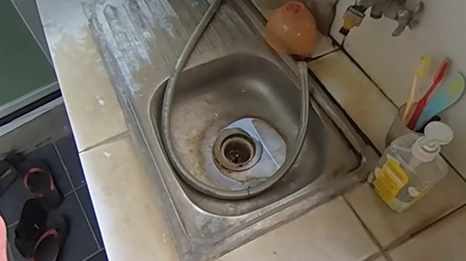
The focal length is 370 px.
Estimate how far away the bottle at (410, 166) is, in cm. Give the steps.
Opposite edges: (378, 195), (451, 128)
Actual size ≈ 15.2 cm
Apparent size = √((451 − 378)² + (195 − 128)²) = 99 px
Depth = focal length × actual size / apparent size = 370 × 15.2 / 99 = 56.8 cm
